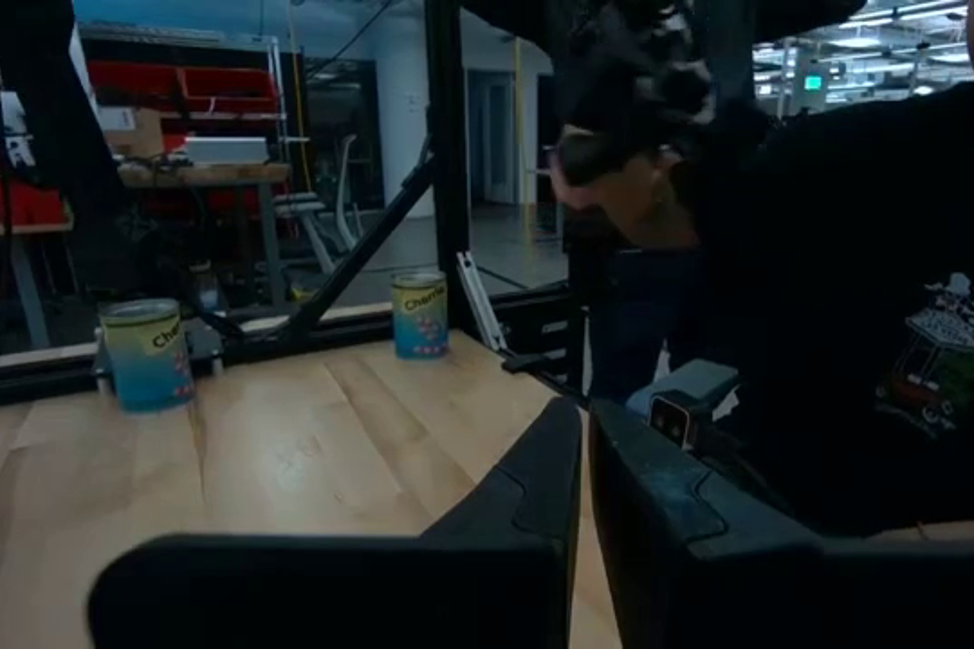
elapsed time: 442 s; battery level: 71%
Figure out the distance from the fingertips to the dark shirt at [897, 287]. Give it in cm.
44.1 centimeters
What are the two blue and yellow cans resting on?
A wooden tabletop
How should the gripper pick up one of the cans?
Open the jaws wide, close them gently around the can's sides, and lift it straight up.
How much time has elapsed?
442 s
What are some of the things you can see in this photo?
Cans, a wooden table, a person, a chair
